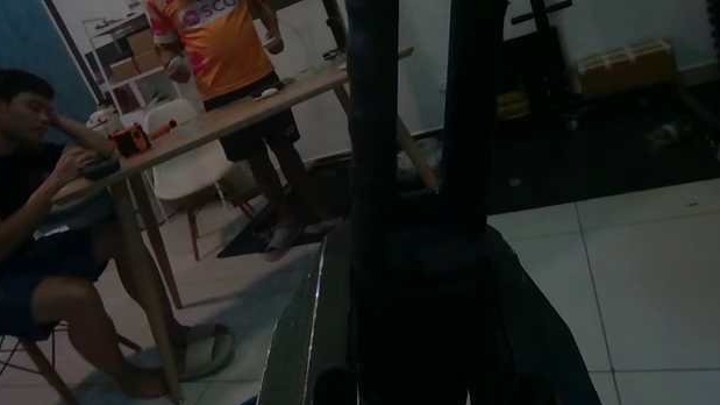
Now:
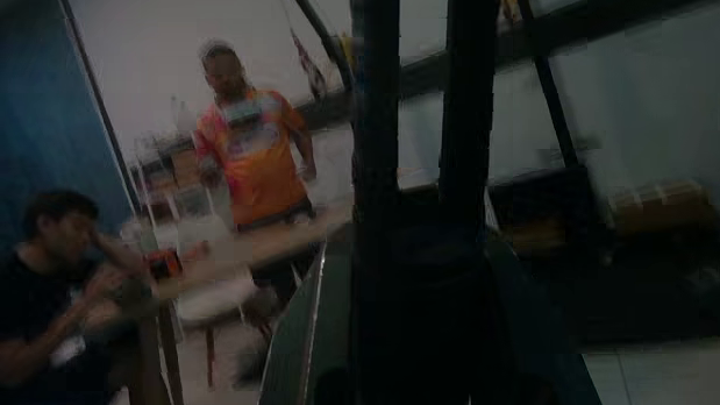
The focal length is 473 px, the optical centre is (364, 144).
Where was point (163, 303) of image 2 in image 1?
[134, 173]
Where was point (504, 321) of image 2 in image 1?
on the gripper
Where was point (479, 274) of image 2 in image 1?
on the gripper
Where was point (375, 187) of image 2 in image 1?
on the gripper
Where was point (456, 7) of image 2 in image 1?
on the gripper
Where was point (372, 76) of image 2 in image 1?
on the gripper
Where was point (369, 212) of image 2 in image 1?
on the gripper
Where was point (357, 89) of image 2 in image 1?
on the gripper
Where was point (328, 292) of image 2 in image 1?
on the gripper
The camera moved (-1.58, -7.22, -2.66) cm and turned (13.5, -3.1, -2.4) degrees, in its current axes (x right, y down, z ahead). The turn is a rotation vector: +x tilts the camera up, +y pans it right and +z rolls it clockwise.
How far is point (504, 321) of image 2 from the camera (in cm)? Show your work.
Match in image 1: it moves with the camera, so can't triangulate
Depth by eye ≈ 7.0 cm
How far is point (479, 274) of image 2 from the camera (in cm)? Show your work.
Match in image 1: it moves with the camera, so can't triangulate
Depth by eye ≈ 7.4 cm
